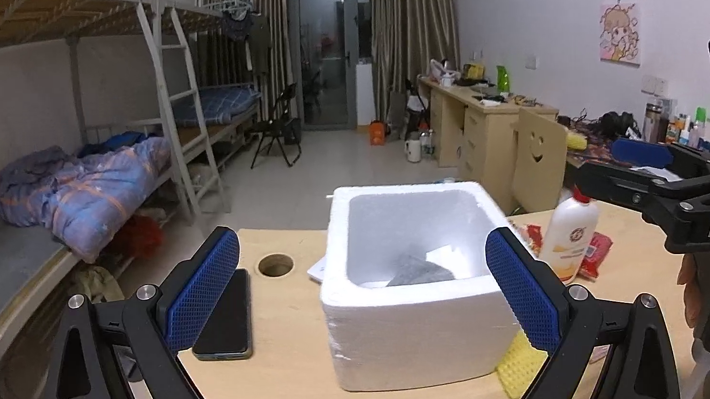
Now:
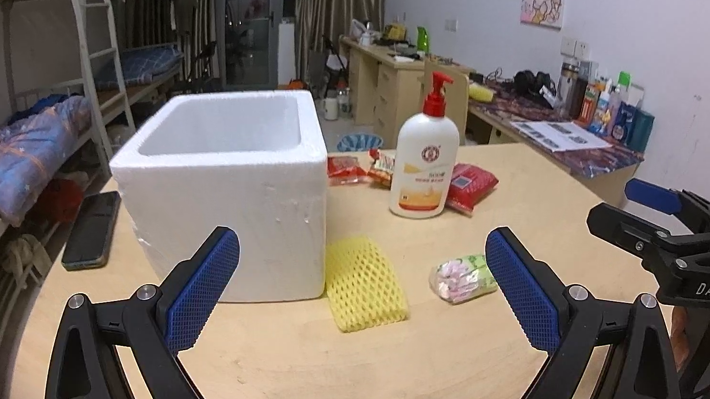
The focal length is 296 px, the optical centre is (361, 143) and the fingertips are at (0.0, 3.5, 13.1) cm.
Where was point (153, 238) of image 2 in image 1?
[358, 355]
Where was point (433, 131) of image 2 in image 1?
[580, 215]
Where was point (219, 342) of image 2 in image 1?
out of view
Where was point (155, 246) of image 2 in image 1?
[355, 360]
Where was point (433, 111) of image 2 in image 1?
[585, 197]
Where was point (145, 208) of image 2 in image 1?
[360, 336]
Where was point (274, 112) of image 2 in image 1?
[448, 208]
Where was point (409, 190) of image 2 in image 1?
[554, 265]
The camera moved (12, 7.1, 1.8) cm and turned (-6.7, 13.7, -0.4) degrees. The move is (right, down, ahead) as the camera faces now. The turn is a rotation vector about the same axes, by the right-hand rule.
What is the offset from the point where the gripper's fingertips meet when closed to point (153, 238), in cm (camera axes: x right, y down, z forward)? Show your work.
In image 1: (358, 355)
Lens distortion: too large to triangulate
Depth by eye: about 19.3 cm
Right of the camera: about -17.4 cm
Down from the camera: about 7.9 cm
From the fingertips = (right, down, depth) - fingertips = (-17.4, 7.9, 19.3) - (0.0, 3.5, 13.1) = (-17.4, 4.4, 6.2) cm
Is that point where the fingertips would close? no
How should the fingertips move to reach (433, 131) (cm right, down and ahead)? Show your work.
In image 1: (580, 215)
Lens distortion: too large to triangulate
Depth by eye: about 34.7 cm
Right of the camera = (x - centre x) * depth / focal length = (433 - 361) * 34.7 / 296 = 8.4 cm
Down from the camera = (y - centre y) * depth / focal length = (131 - 143) * 34.7 / 296 = -1.4 cm
From the fingertips = (right, down, depth) - fingertips = (8.4, -1.4, 34.7) - (0.0, 3.5, 13.1) = (8.4, -4.9, 21.6) cm
Is that point where the fingertips would close? no
